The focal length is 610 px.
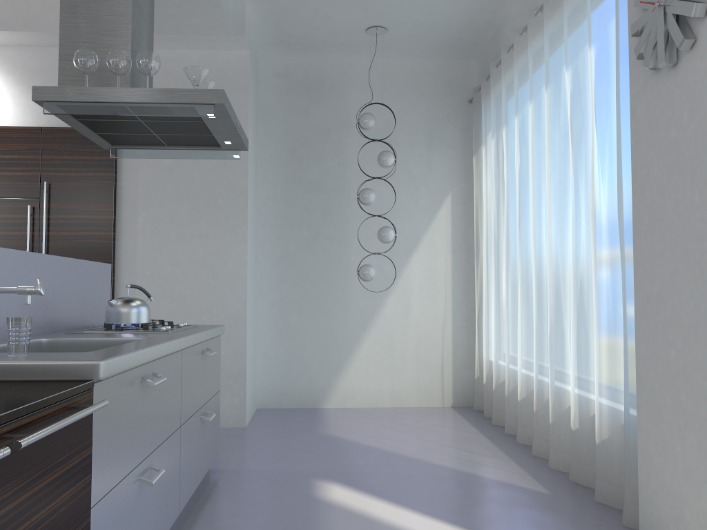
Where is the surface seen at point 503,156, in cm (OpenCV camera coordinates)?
(126, -91, 513)

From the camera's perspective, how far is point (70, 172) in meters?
5.08

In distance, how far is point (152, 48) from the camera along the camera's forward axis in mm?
3645

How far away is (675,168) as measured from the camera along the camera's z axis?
246cm

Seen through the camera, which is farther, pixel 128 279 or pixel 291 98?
pixel 291 98

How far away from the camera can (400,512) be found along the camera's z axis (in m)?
3.10

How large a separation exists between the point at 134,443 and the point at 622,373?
2351mm

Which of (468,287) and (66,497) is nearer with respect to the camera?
(66,497)

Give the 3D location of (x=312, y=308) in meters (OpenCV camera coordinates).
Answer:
(-0.41, 0.43, 6.04)

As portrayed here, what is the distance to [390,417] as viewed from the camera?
554cm

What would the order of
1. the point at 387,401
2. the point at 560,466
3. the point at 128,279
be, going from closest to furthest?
the point at 560,466, the point at 128,279, the point at 387,401

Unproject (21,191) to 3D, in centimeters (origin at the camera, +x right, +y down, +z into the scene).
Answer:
(-274, -61, 505)

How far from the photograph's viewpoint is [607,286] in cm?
319

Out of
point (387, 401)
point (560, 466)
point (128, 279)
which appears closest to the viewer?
point (560, 466)

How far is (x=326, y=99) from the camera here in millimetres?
6157

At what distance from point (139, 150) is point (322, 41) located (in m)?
2.59

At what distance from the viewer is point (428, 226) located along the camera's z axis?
20.1 feet

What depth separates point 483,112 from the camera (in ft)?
18.3

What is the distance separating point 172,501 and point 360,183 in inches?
157

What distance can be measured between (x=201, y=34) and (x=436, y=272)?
121 inches

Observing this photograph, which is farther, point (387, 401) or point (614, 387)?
point (387, 401)

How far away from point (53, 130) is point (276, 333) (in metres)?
2.66

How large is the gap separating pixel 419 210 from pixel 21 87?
12.2 feet
